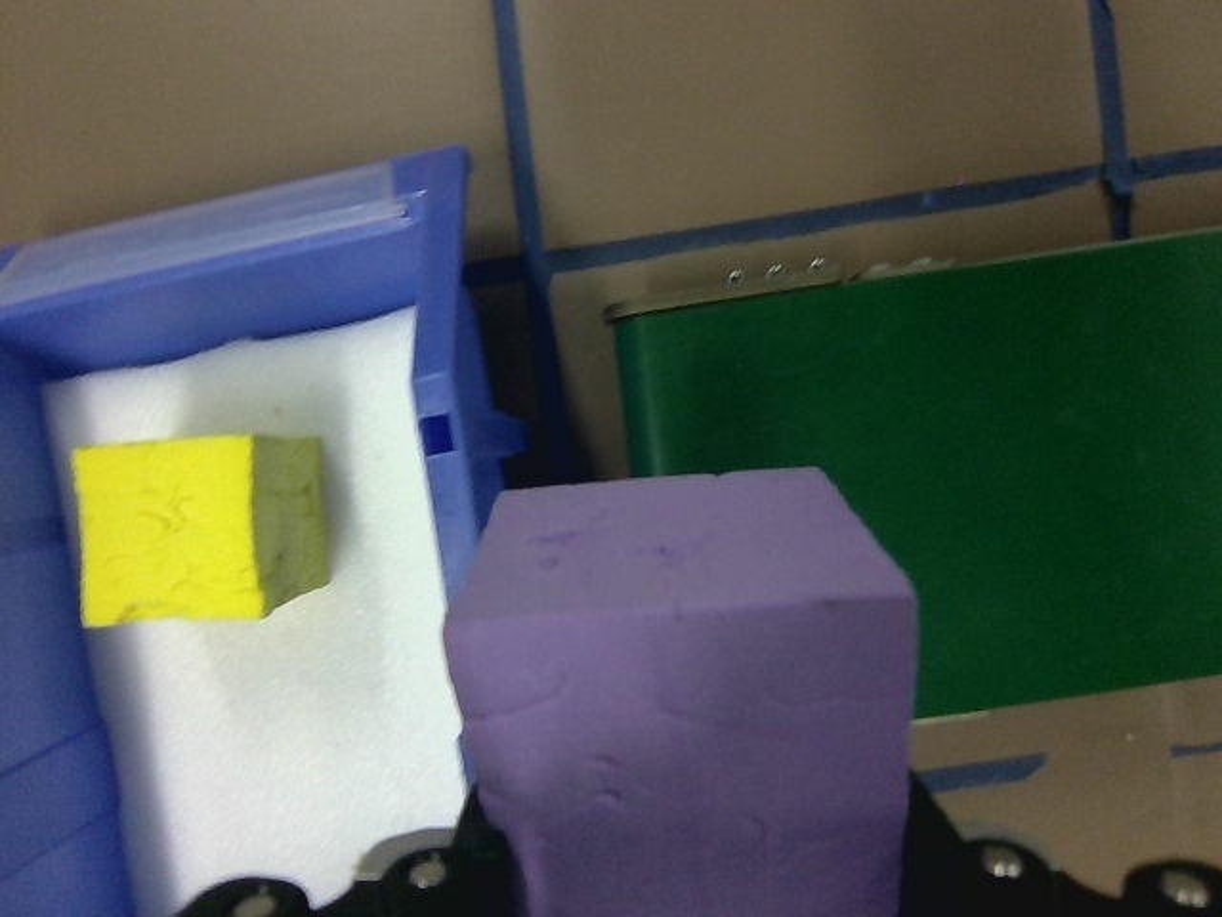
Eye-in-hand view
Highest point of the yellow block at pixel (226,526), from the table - 9.3 cm
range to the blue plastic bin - 31.0 cm
